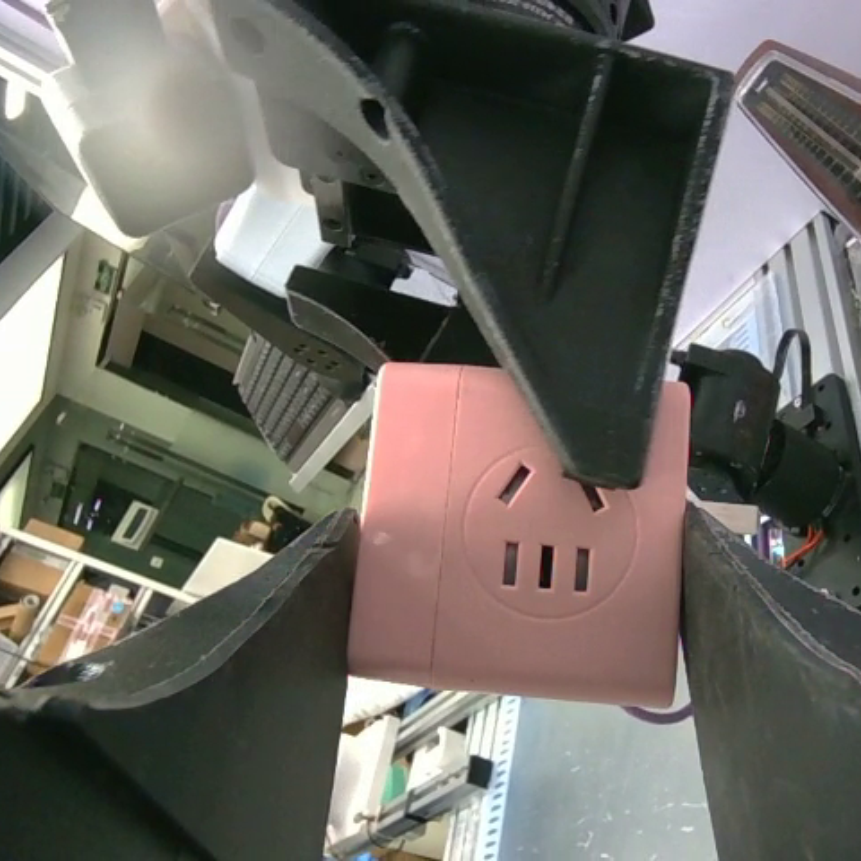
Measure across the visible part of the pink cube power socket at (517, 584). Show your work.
True size ≈ 4.8 cm
Edges: (509, 694), (530, 416)
Size in pixels = √((530 − 509)² + (694 − 416)²) = 279 px
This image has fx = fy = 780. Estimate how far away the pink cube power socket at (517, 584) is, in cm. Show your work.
Depth = focal length × true size / size in pixels = 780 × 4.8 / 279 = 13.4 cm
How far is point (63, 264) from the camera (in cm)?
464.0
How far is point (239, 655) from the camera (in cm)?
8.2
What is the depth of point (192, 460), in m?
4.94
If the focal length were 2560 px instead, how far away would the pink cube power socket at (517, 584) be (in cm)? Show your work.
Depth = focal length × true size / size in pixels = 2560 × 4.8 / 279 = 44.0 cm
